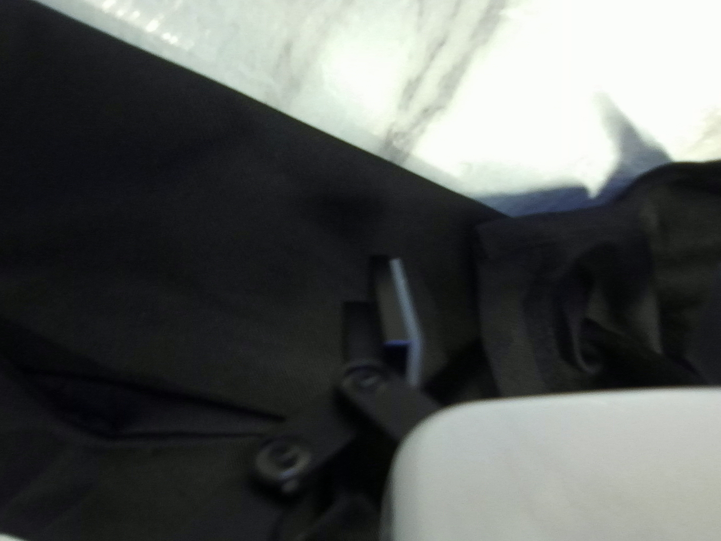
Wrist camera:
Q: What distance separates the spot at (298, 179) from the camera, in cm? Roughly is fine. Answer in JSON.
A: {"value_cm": 15}
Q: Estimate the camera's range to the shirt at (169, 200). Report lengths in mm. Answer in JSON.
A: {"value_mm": 145}
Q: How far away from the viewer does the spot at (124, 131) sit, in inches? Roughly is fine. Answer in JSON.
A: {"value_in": 5}
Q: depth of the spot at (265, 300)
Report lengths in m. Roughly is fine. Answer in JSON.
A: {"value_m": 0.17}
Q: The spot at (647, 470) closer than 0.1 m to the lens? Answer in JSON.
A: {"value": true}
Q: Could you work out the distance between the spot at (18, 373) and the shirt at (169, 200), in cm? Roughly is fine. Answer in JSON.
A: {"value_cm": 8}
